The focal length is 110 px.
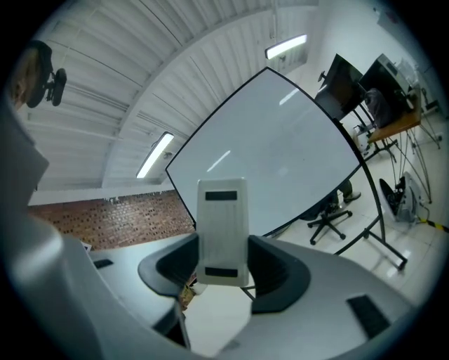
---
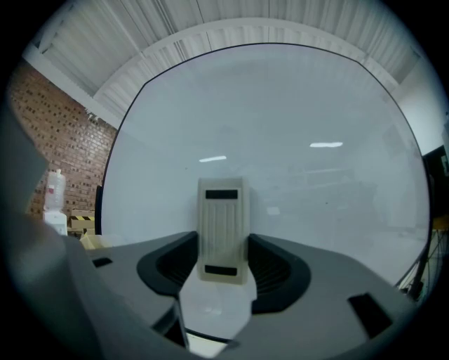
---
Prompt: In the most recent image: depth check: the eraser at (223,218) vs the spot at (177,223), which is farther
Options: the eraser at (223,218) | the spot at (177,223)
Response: the spot at (177,223)

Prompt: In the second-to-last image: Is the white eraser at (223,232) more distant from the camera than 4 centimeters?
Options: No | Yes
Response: Yes

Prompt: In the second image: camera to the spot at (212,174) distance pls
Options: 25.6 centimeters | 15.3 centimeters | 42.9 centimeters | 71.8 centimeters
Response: 15.3 centimeters

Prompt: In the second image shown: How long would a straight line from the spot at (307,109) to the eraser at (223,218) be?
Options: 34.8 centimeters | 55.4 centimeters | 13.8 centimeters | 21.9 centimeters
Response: 21.9 centimeters

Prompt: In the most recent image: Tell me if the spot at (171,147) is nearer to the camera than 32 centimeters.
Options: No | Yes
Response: Yes

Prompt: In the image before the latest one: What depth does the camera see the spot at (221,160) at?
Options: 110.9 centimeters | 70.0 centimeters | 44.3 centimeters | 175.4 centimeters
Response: 70.0 centimeters

